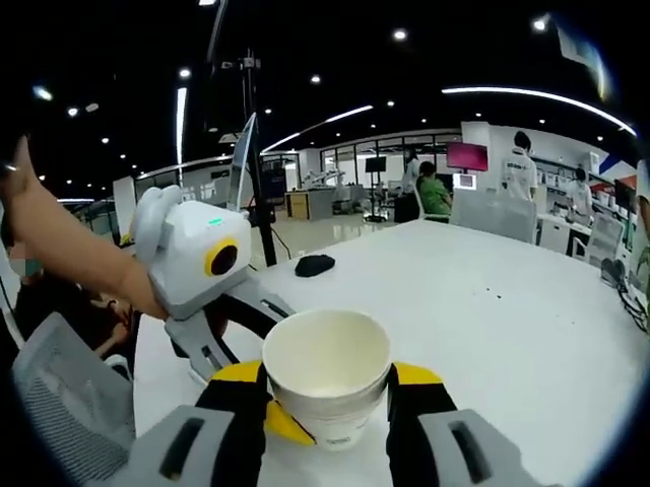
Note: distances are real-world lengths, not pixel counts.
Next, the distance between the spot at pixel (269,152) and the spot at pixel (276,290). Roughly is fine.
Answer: I get 563 cm.
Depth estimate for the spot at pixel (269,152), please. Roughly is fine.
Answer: Approximately 503 cm.
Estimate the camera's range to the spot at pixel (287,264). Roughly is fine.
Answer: The camera is 59 cm from the spot at pixel (287,264).
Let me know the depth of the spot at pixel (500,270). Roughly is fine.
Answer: Somewhere near 44 cm.
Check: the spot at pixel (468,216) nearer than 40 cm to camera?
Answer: no
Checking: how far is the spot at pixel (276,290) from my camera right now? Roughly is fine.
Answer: Its depth is about 45 cm.
